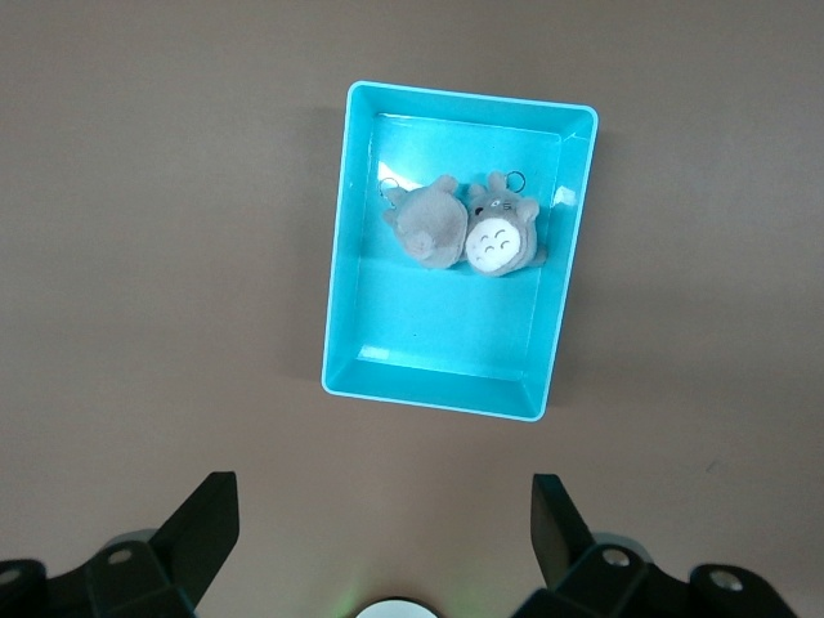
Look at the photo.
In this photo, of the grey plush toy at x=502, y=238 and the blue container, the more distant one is the blue container.
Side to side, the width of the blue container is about 24.4 cm.
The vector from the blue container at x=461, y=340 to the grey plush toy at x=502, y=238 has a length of 15.3 cm.
